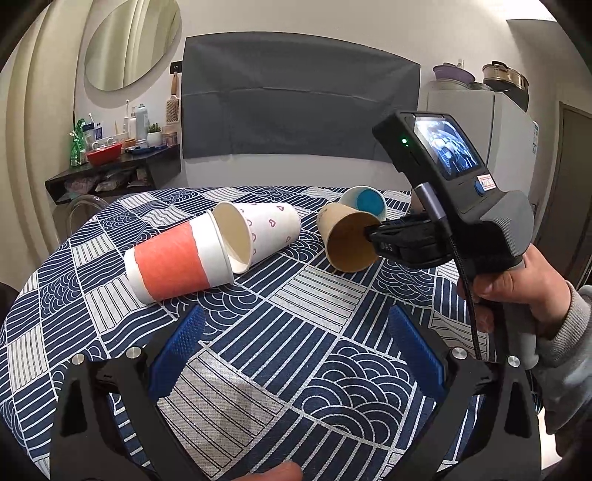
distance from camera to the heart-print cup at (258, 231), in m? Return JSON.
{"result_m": 0.217}
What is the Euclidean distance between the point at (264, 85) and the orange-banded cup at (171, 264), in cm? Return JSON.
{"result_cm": 95.4}
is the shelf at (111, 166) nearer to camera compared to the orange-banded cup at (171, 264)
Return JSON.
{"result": false}
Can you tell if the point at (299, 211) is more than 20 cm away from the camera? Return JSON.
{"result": true}
